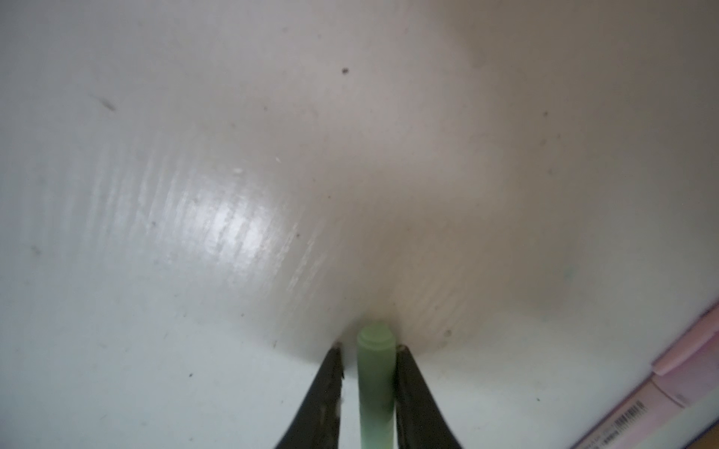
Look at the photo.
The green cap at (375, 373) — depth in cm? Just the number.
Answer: 8.6
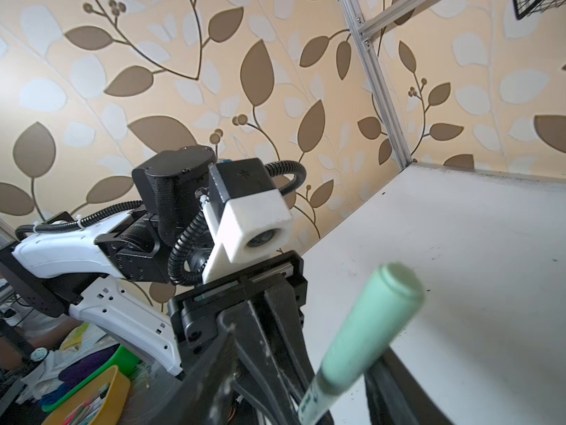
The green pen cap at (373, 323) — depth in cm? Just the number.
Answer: 5.8
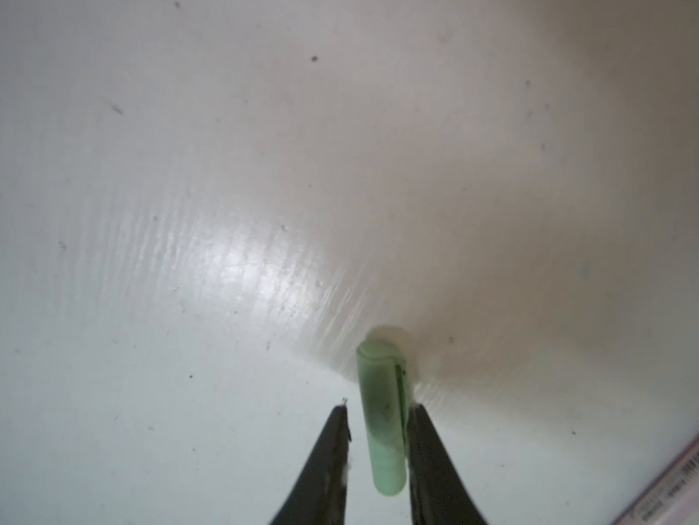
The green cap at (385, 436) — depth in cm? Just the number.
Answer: 10.7
